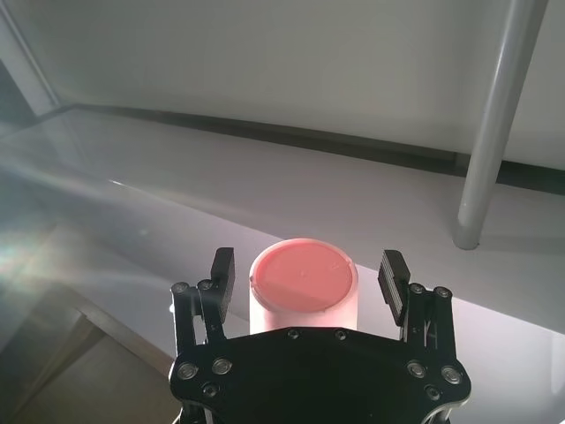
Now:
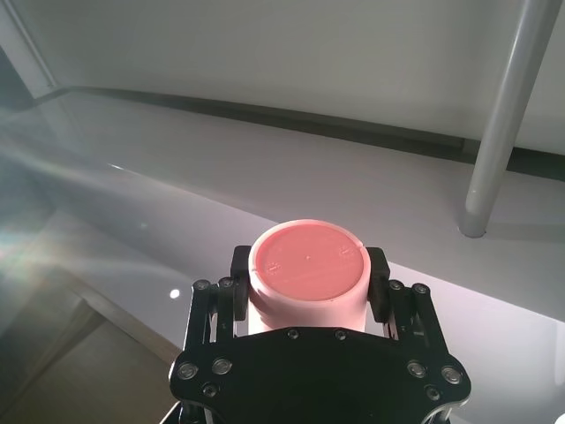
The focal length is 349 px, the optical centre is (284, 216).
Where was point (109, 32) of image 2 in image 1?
[111, 51]
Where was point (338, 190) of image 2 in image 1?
[335, 204]
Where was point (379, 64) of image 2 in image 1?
[372, 83]
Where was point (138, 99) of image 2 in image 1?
[138, 115]
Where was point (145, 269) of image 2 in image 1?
[145, 283]
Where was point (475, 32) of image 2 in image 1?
[463, 52]
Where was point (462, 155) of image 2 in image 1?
[455, 169]
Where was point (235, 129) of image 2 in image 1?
[233, 144]
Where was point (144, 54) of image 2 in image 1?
[144, 72]
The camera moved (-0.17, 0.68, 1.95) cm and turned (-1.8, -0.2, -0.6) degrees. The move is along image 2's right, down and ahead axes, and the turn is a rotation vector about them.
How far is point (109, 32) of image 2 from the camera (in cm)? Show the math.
Match in image 1: (111, 51)
Lens distortion: small
Corrected for the turn = (111, 51) rotated by (1.8, 0.2, 0.6) degrees = (112, 36)
Parallax in y = 36 − 32 = 4 px, too small to triangulate
Depth by eye ≈ 128.8 cm
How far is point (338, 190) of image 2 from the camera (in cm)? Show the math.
Match in image 1: (335, 204)
Lens distortion: small
Corrected for the turn = (335, 204) rotated by (1.8, 0.2, 0.6) degrees = (337, 194)
Parallax in y = 194 − 190 = 4 px, too small to triangulate
Depth by eye ≈ 83.3 cm
